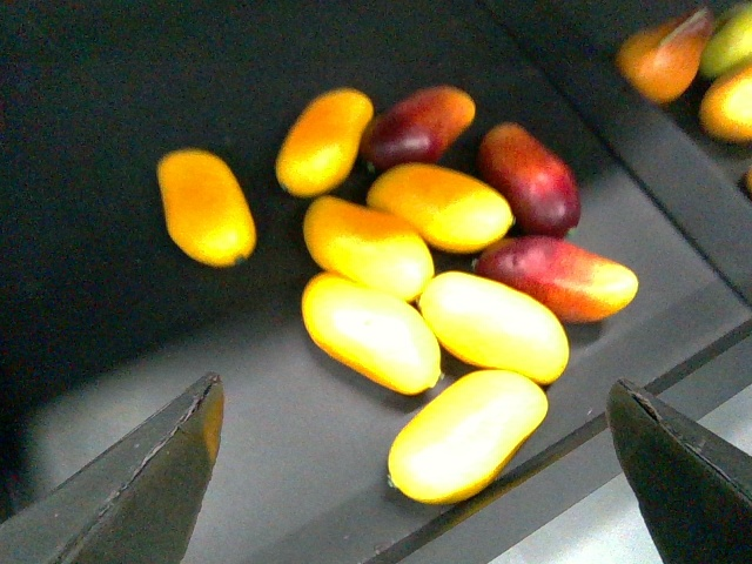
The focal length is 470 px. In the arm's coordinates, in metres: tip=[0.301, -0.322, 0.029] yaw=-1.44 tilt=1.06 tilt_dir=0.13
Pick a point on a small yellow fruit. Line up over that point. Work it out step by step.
Small yellow fruit: pixel (463, 437)
Spot straight below the gripper: (377, 508)
Error right in the picture ≈ 0.052 m
Error up in the picture ≈ 0.037 m
Picture right, in the arm's axes = (cos(yaw), sin(yaw)) = (cos(-1.44), sin(-1.44)) = (0.130, -0.991)
Picture up, in the arm's axes = (-sin(yaw), cos(yaw)) = (0.991, 0.130)
Move = error right × picture right + error up × picture up = 0.052 × (0.130, -0.991) + 0.037 × (0.991, 0.130) = (0.043, -0.047) m
Target = tip + move = (0.301, -0.322) + (0.043, -0.047) = (0.344, -0.369) m
Distance to move = √(0.043² + (-0.047)²) = 0.064 m
Lined up before the move (within 0.02 m)? 0.064 ≥ 0.02, so no
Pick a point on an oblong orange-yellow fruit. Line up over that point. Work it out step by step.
Oblong orange-yellow fruit: pixel (207, 212)
Spot straight below the gripper: (377, 508)
Error right in the picture ≈ -0.136 m
Error up in the picture ≈ 0.199 m
Picture right, in the arm's axes = (cos(yaw), sin(yaw)) = (cos(-1.44), sin(-1.44)) = (0.130, -0.991)
Picture up, in the arm's axes = (-sin(yaw), cos(yaw)) = (0.991, 0.130)
Move = error right × picture right + error up × picture up = -0.136 × (0.130, -0.991) + 0.199 × (0.991, 0.130) = (0.180, 0.161) m
Target = tip + move = (0.301, -0.322) + (0.180, 0.161) = (0.481, -0.161) m
Distance to move = √(0.180² + 0.161²) = 0.241 m
Lined up before the move (within 0.02 m)? 0.241 ≥ 0.02, so no
